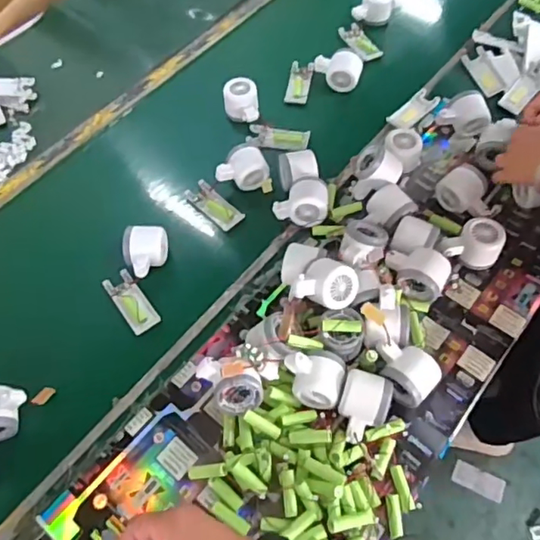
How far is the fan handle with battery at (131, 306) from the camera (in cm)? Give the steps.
Edges: (106, 279), (143, 333)
Actual span: about 9.5 cm
Span in pixels = sqrt((143 - 106)^2 + (333 - 279)^2) = 65 px
Focal length: about 540 px
Depth = focal length * actual span / span in pixels = 540 * 9.5 / 65 = 78.9 cm
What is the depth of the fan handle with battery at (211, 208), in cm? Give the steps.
Edges: (186, 190), (232, 228)
Actual span: about 9.6 cm
Span in pixels = sqrt((232 - 186)^2 + (228 - 190)^2) = 60 px
Depth = focal length * actual span / span in pixels = 540 * 9.6 / 60 = 86.4 cm
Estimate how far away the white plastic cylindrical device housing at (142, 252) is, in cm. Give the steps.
Edges: (143, 225), (143, 278)
Actual span: about 7.7 cm
Span in pixels = 278 - 225 = 53 px
Depth = focal length * actual span / span in pixels = 540 * 7.7 / 53 = 78.5 cm
